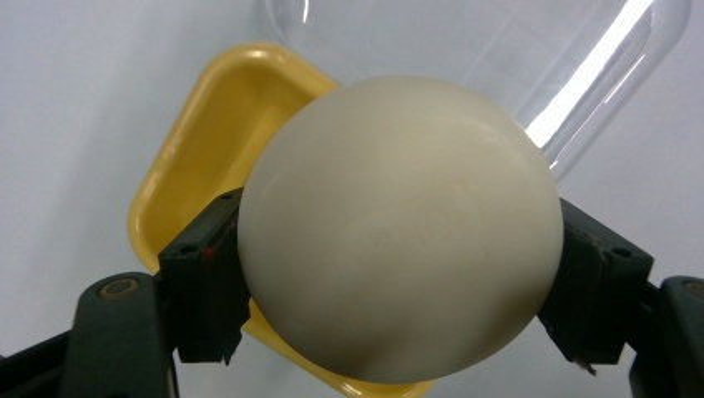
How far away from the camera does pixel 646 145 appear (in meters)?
0.147

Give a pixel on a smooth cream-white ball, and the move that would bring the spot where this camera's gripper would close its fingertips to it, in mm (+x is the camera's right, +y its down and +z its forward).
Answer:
[399, 228], offset (-2, -2, -51)

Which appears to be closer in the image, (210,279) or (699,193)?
(210,279)

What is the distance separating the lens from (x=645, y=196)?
15.3 centimetres

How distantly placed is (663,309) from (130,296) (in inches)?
3.63

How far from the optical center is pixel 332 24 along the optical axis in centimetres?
14.2

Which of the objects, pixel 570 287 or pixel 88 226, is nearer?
pixel 570 287

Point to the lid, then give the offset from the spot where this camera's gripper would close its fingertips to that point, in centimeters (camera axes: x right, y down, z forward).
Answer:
(498,50), offset (4.9, -6.6, 3.1)

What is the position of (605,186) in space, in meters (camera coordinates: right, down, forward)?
(0.110, -0.005, 0.153)

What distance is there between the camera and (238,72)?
0.403ft

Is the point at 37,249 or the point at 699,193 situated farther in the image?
the point at 37,249

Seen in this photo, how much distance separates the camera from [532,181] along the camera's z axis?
0.210 ft

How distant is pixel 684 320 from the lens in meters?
0.055

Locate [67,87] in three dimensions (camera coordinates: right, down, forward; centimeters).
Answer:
(-12.6, -4.9, 15.8)

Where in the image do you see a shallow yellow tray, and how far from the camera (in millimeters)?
(211, 156), 148 millimeters

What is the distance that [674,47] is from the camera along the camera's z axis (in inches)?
5.44

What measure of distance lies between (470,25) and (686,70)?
8.6 centimetres

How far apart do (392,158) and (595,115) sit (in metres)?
0.129

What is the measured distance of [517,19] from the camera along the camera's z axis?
0.140 m
